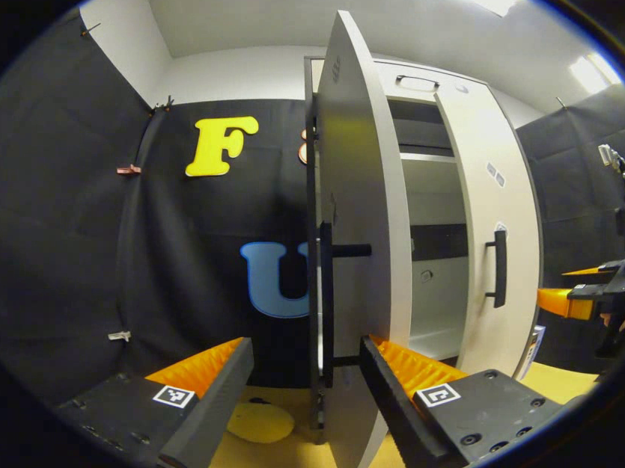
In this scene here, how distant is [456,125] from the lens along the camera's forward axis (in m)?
0.35

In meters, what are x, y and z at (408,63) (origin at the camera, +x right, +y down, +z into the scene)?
(0.256, -0.497, 0.434)

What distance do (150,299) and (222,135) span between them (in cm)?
78.8

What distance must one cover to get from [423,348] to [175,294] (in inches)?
31.94

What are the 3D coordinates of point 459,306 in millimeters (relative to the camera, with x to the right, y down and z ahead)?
(480, 272, 647)

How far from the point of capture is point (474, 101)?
417 millimetres

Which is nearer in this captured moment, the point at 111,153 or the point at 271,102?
the point at 111,153

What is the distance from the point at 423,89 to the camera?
0.42 meters

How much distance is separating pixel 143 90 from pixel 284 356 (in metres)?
1.97

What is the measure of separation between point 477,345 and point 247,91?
4.833 feet

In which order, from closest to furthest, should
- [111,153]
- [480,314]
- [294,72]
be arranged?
[480,314] → [111,153] → [294,72]

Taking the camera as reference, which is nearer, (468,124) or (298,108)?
(468,124)

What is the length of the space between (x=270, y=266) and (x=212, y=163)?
0.50 metres

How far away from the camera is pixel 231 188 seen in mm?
837

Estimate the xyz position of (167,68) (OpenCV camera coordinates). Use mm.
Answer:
(-1164, -1511, 1206)

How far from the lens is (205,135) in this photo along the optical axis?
0.84 metres

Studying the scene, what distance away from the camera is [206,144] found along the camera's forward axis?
83.8 centimetres

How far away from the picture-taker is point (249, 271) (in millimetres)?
807

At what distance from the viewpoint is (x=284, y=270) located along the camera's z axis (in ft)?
2.68

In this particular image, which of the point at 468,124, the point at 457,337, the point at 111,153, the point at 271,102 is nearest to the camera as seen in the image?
the point at 468,124

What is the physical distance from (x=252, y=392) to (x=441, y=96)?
1.19 m

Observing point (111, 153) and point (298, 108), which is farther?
point (298, 108)

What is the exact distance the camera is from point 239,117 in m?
0.89
